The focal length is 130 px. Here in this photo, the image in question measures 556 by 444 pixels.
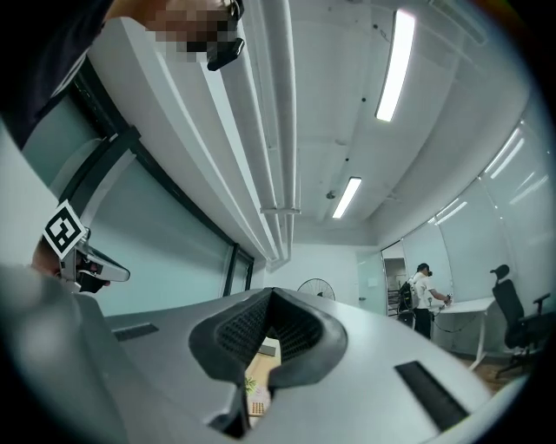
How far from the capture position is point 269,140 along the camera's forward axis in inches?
67.34

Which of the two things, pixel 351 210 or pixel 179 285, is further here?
pixel 351 210

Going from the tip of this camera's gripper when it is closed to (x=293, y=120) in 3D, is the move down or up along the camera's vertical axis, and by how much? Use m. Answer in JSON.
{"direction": "up", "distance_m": 0.591}

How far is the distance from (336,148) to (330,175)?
576 millimetres

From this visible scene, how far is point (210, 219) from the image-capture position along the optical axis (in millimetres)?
1233

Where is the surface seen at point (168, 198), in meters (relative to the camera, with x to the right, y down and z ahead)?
(-0.788, -0.183, 0.794)

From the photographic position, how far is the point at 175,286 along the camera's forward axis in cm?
83.8

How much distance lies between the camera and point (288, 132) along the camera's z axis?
0.636 m

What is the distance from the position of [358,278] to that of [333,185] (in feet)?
8.181

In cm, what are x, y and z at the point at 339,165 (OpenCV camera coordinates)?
(111.5, -102.9, 208.7)

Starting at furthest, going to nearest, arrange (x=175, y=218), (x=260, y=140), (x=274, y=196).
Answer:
(x=274, y=196), (x=175, y=218), (x=260, y=140)

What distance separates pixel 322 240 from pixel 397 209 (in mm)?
2110

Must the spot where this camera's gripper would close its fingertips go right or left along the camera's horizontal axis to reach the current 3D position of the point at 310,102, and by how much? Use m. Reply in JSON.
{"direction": "right", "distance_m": 0.447}

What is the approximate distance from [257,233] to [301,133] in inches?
65.17

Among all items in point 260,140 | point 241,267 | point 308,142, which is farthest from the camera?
point 241,267

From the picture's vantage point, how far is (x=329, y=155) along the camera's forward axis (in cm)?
198.2

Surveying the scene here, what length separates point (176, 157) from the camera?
58.3 cm

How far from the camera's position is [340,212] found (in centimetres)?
260.6

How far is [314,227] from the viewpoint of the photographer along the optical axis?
3.827 metres

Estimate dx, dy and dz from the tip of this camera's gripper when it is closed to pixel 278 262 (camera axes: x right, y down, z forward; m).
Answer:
(0.068, 1.003, 3.349)

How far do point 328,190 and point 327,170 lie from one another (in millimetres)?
550

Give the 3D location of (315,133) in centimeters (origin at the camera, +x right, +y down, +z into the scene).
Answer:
(59.1, -134.6, 169.3)

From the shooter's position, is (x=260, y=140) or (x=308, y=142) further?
(x=308, y=142)

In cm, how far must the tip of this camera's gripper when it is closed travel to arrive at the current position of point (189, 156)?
76.6

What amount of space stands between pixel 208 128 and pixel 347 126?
183.1 cm

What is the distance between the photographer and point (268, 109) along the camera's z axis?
4.293 ft

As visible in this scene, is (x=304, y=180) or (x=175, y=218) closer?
(x=175, y=218)
